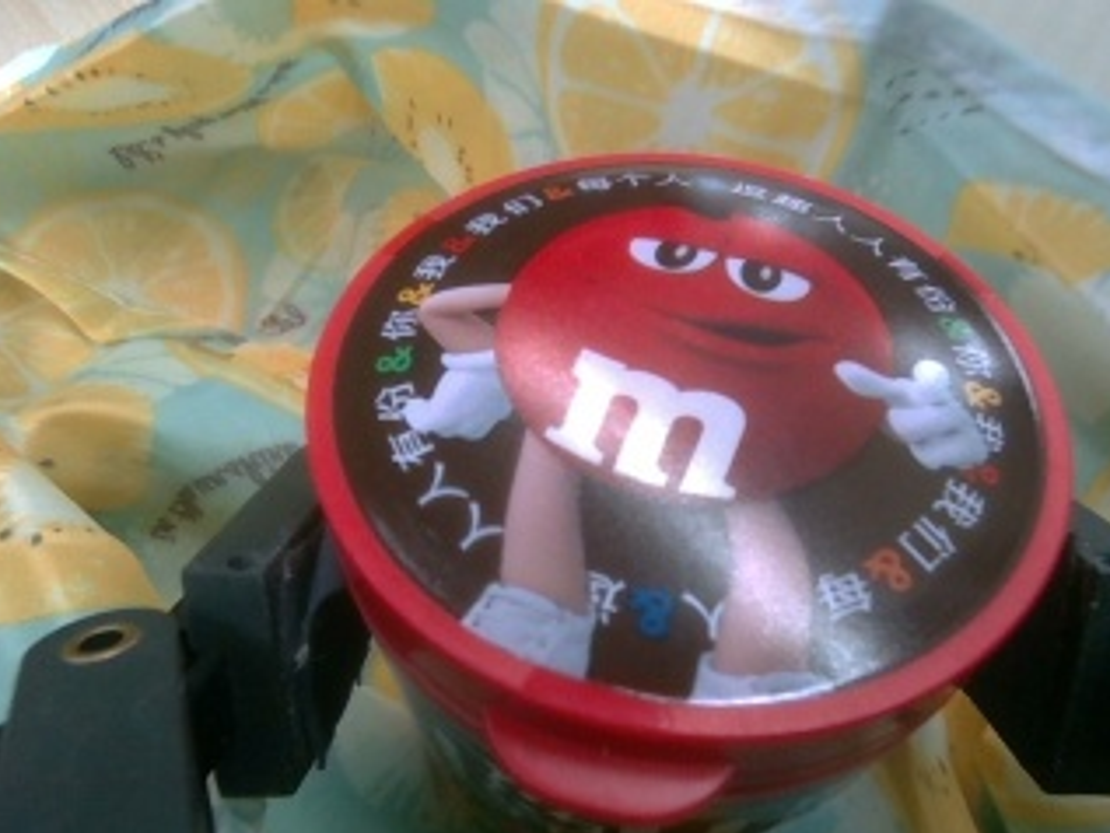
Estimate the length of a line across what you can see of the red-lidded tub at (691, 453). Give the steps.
Physical size: about 6.5 cm
Edges: (542, 168), (844, 772)
Size in pixels = sqrt((844 - 542)^2 + (772 - 168)^2) = 675 px
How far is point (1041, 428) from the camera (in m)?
0.07
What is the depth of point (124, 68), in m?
0.13
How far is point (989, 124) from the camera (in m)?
0.10
